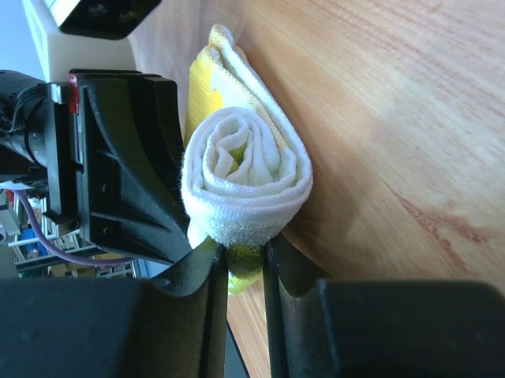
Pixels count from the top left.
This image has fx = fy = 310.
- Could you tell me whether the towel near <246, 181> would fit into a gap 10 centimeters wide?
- yes
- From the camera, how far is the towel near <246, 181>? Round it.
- 5 inches
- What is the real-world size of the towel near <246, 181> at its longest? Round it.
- 4 inches
